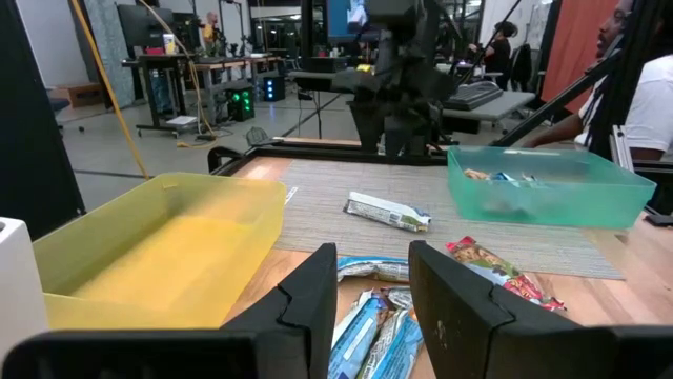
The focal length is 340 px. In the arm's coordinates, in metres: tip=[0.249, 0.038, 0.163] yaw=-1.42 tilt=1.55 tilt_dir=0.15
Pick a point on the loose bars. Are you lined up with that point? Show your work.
Loose bars: pixel (370, 317)
Spot straight below the gripper: below the image
Offset right in the image ≈ 0.019 m
Offset up in the image ≈ 0.142 m
Image right, in the arm's axes = (cos(yaw), sin(yaw)) = (cos(-1.42), sin(-1.42)) = (0.150, -0.989)
Image up, in the arm's axes = (-sin(yaw), cos(yaw)) = (0.989, 0.150)
Move = offset right × image right + offset up × image up = 0.019 × (0.150, -0.989) + 0.142 × (0.989, 0.150) = (0.143, 0.003) m
Goal = tip + move = (0.249, 0.038) + (0.143, 0.003) = (0.392, 0.041) m
Length of the move = √(0.143² + 0.003²) = 0.143 m
Lined up (within 0.02 m)? 0.143 ≥ 0.02, so no
